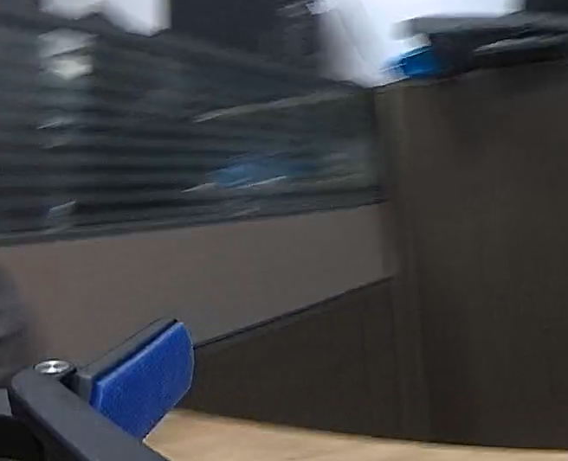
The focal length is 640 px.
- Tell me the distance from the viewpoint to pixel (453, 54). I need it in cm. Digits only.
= 109.3
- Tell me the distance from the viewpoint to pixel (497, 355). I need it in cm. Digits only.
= 114.0
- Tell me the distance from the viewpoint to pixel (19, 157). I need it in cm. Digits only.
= 55.5
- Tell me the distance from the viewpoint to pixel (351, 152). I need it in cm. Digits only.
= 104.0
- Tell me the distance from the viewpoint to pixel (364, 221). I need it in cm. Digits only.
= 106.9
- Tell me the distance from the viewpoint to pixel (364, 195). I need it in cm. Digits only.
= 107.2
